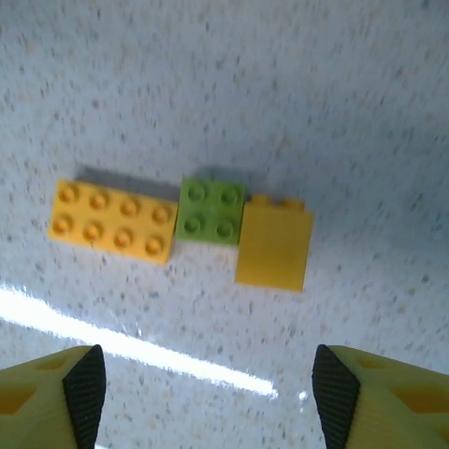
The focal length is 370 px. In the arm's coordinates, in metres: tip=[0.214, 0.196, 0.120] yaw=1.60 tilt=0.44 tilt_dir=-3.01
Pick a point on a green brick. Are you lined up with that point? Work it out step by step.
Green brick: pixel (211, 205)
Spot straight below the gripper: (218, 286)
Gap right in the picture ~ -0.003 m
Gap up in the picture ~ 0.043 m
Picture right, in the arm's axes = (cos(yaw), sin(yaw)) = (cos(1.60), sin(1.60)) = (-0.029, 1.000)
Picture up, in the arm's axes = (-sin(yaw), cos(yaw)) = (-1.000, -0.029)
Move = gap right * picture right + gap up * picture up = -0.003 * (-0.029, 1.000) + 0.043 * (-1.000, -0.029) = (-0.043, -0.004) m
Target = tip + move = (0.214, 0.196) + (-0.043, -0.004) = (0.171, 0.192) m
Distance to move = sqrt((-0.043)**2 + (-0.004)**2) = 0.043 m
Lined up (within 0.02 m)? 0.043 >= 0.02, so no
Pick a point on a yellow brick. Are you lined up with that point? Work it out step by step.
Yellow brick: pixel (96, 217)
Spot straight below the gripper: (218, 286)
Gap right in the picture ~ -0.061 m
Gap up in the picture ~ 0.039 m
Picture right, in the arm's axes = (cos(yaw), sin(yaw)) = (cos(1.60), sin(1.60)) = (-0.029, 1.000)
Picture up, in the arm's axes = (-sin(yaw), cos(yaw)) = (-1.000, -0.029)
Move = gap right * picture right + gap up * picture up = -0.061 * (-0.029, 1.000) + 0.039 * (-1.000, -0.029) = (-0.037, -0.062) m
Target = tip + move = (0.214, 0.196) + (-0.037, -0.062) = (0.177, 0.134) m
Distance to move = sqrt((-0.037)**2 + (-0.062)**2) = 0.072 m
Lined up (within 0.02 m)? 0.072 >= 0.02, so no
